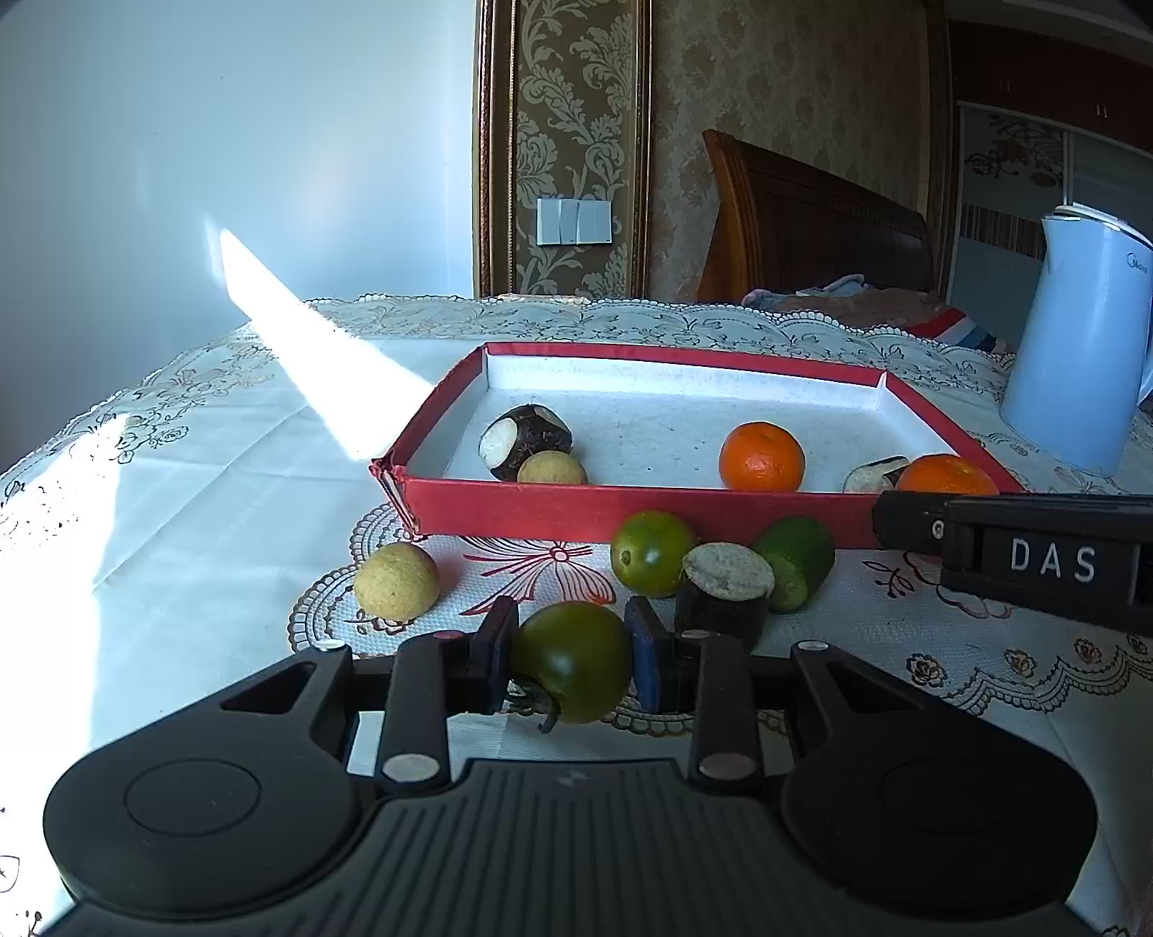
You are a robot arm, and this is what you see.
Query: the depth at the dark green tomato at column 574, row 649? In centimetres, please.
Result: Approximately 12.4 centimetres.
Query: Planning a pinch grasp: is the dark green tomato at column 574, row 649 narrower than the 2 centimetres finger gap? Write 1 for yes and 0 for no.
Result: 0
